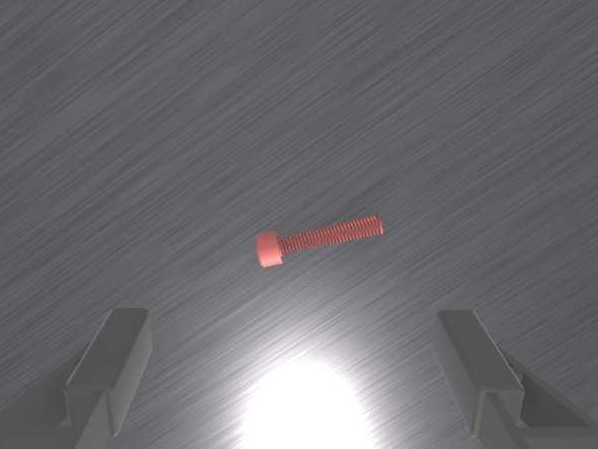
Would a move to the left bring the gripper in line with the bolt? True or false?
False
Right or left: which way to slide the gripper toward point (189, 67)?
Left
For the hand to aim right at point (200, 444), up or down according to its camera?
Down
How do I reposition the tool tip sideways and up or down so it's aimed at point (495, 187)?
3.2 in to the right, 0.2 in up
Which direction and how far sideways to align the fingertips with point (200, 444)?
1.6 in to the left
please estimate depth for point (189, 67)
Roughly 6.5 in
